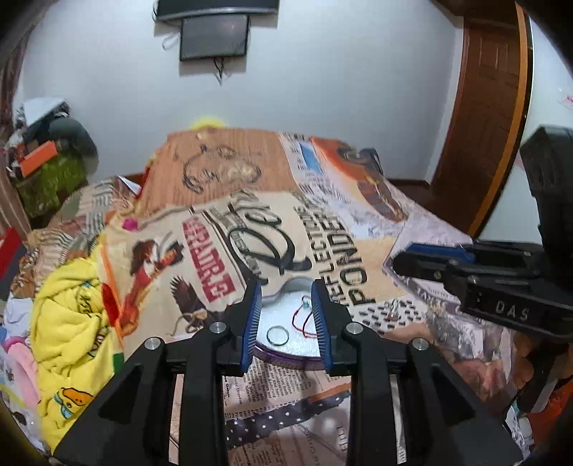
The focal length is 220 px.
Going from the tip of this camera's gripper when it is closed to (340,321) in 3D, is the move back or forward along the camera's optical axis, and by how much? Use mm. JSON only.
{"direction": "back", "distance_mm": 46}

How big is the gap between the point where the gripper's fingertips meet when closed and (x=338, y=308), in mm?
44

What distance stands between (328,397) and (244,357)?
0.512ft

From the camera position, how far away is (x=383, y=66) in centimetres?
118.5

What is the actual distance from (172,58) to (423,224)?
4.927ft

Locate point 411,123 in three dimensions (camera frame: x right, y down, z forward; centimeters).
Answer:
(109.4, -95.1, 155.5)

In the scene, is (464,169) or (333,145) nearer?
(333,145)

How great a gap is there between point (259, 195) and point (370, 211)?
0.27m

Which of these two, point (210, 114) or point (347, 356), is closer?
point (347, 356)

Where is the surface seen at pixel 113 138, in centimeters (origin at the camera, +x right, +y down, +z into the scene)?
(-118.6, -63.1, 104.4)

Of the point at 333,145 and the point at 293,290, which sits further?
the point at 333,145

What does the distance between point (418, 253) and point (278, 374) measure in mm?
166

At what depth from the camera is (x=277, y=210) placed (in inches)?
14.84

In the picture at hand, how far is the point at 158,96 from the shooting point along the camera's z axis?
3.300 feet

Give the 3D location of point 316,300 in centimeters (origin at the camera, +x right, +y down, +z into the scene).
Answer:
(1.4, 3.4, 10.5)

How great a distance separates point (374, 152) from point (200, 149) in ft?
4.48

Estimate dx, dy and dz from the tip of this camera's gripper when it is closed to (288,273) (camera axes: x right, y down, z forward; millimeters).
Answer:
(1, 21, 156)

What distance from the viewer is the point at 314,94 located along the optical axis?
1.27m

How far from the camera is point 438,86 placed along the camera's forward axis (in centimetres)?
133.9

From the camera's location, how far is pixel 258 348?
181 mm

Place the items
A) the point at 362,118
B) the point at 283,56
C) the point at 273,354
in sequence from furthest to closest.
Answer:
1. the point at 362,118
2. the point at 283,56
3. the point at 273,354

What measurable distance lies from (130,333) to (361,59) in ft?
5.91

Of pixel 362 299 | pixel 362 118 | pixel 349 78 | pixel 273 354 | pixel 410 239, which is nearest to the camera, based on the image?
pixel 273 354

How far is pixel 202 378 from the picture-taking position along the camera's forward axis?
5.2 cm

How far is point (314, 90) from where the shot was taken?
1251mm

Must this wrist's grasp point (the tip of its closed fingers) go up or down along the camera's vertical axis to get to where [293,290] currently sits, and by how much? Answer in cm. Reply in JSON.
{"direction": "down", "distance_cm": 3.2}

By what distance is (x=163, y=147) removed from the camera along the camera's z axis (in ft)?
1.84
